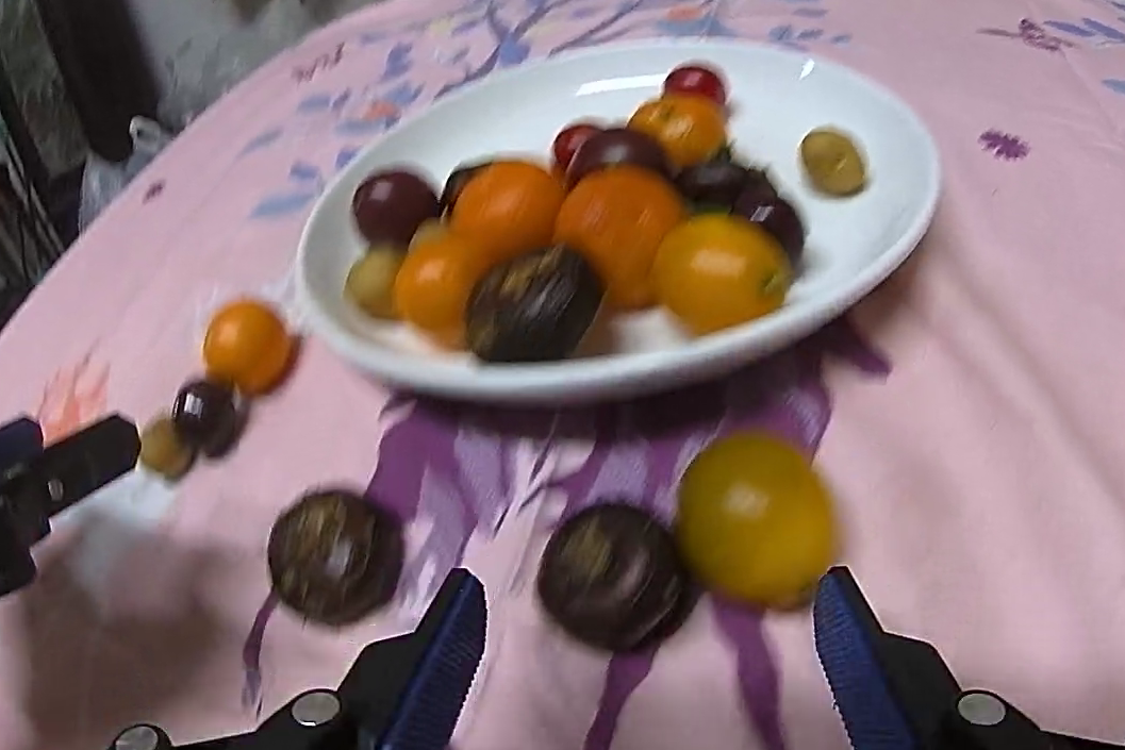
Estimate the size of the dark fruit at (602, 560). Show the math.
True size ≈ 3.5 cm
Opposite edges: (581, 511), (641, 647)
Size in pixels = sqrt((641 - 581)^2 + (647 - 511)^2) = 149 px
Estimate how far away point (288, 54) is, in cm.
55.5
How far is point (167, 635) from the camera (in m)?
0.166
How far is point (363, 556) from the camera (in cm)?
16.1
